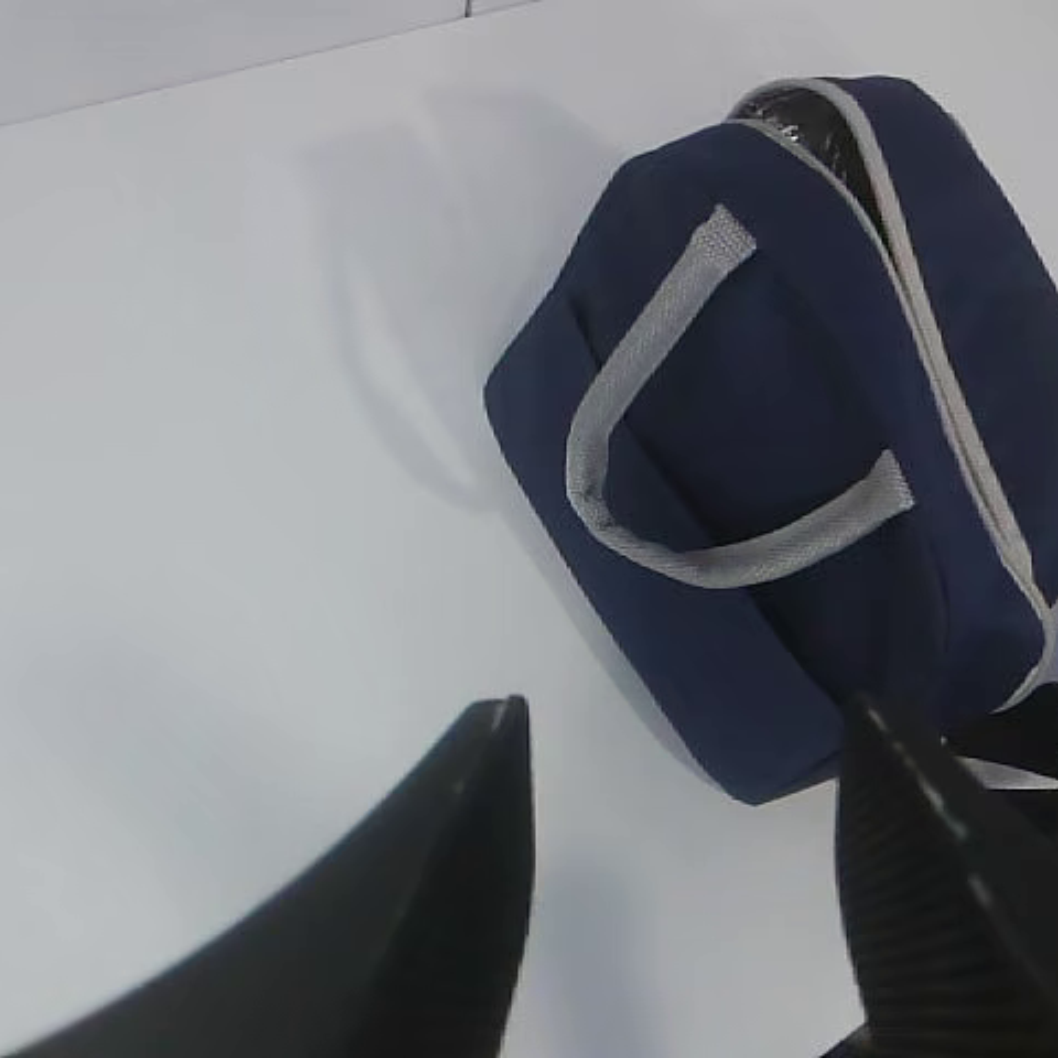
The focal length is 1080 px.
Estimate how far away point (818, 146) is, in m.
0.392
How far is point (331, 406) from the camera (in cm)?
52.5
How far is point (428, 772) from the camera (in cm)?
9.8
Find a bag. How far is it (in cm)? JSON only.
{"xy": [812, 441], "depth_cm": 36.7}
